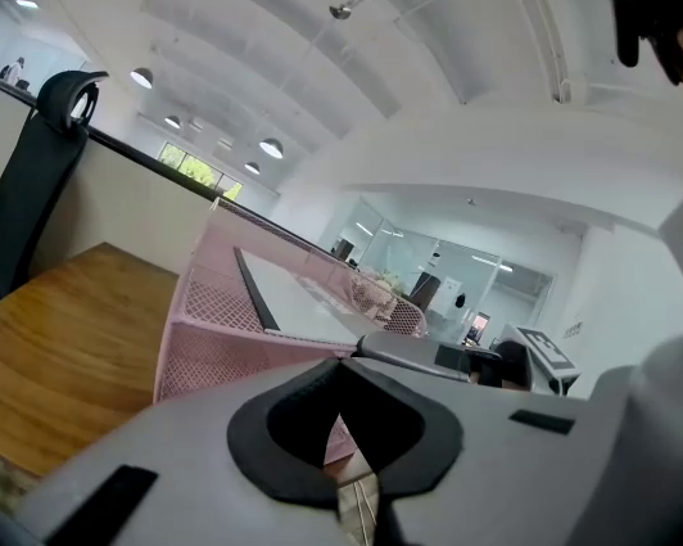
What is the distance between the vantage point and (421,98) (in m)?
2.11

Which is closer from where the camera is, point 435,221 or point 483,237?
point 483,237

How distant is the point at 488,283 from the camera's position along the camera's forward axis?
2.76m

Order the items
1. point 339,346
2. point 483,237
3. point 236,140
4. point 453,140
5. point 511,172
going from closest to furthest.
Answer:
point 339,346
point 511,172
point 453,140
point 483,237
point 236,140

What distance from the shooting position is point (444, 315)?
3.14 meters

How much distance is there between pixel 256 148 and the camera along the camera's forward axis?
195.49 inches

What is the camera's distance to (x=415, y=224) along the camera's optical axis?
4.17 m

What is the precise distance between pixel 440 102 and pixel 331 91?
6.379 ft

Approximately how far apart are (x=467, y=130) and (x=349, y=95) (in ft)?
7.32

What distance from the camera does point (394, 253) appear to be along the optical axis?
4.43 metres

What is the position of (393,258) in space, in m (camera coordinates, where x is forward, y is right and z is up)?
(4.403, 1.206, 0.323)

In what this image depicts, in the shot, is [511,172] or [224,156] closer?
[511,172]

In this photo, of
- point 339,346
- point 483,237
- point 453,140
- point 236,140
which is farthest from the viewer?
point 236,140

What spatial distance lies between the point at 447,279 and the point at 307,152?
4.73 metres

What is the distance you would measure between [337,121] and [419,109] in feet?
6.06

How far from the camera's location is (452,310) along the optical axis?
3.07 m

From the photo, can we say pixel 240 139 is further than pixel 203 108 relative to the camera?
Yes

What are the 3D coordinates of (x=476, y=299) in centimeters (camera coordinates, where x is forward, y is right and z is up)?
(282.2, 222.4, -46.5)

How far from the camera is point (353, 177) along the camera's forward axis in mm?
2973

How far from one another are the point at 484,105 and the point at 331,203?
2.79 m

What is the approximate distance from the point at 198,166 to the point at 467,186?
658.7cm

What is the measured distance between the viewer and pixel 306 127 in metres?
3.83

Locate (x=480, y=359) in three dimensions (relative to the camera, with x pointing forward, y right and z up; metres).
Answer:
(0.118, 0.101, -0.063)
